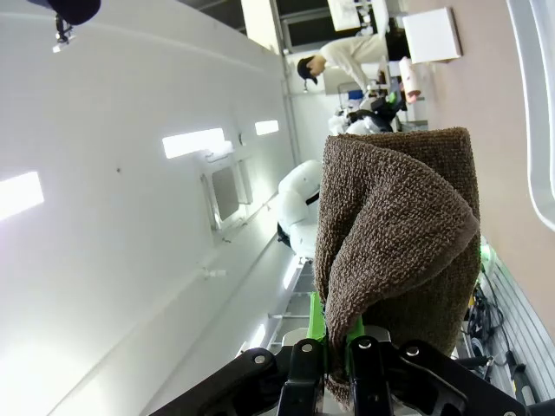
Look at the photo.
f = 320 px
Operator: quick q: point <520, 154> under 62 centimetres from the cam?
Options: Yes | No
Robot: Yes
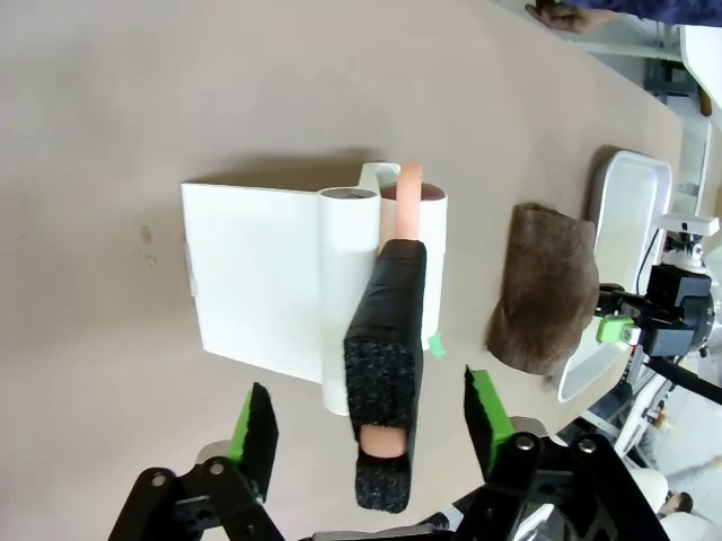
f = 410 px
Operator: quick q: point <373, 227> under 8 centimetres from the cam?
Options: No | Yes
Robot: No
